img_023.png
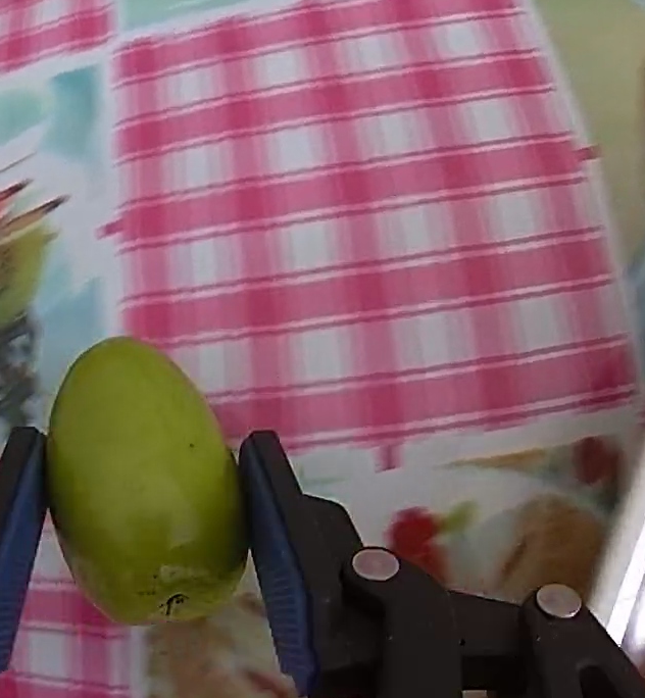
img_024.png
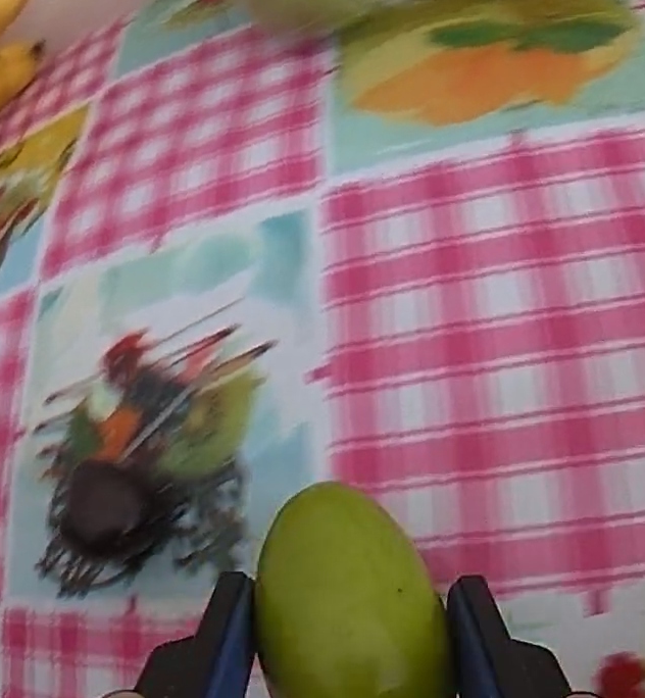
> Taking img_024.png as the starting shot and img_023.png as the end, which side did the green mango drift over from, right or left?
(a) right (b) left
(a) right
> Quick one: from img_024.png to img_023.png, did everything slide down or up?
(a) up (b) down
(a) up
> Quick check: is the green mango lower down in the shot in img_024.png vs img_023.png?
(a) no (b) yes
(b) yes
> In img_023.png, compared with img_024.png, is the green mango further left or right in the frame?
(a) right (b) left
(b) left
